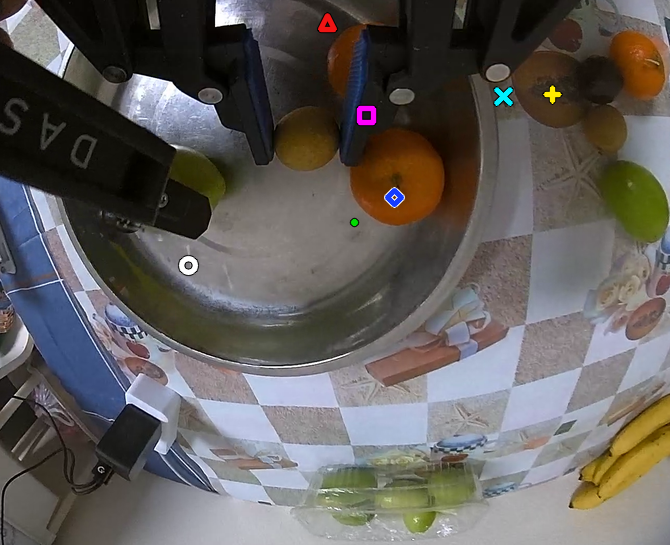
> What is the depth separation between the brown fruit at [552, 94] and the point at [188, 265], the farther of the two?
7.0 centimeters.
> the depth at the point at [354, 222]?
15.9 centimeters.
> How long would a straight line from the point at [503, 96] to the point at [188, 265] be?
19.9 centimeters.
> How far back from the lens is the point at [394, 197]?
11.8 centimeters.
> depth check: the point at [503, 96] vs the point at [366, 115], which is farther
The point at [503, 96].
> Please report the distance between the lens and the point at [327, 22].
11.2 centimeters.
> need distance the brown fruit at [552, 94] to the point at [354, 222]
12.6 centimeters.
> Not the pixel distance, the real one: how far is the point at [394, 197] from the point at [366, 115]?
4.0 centimeters.
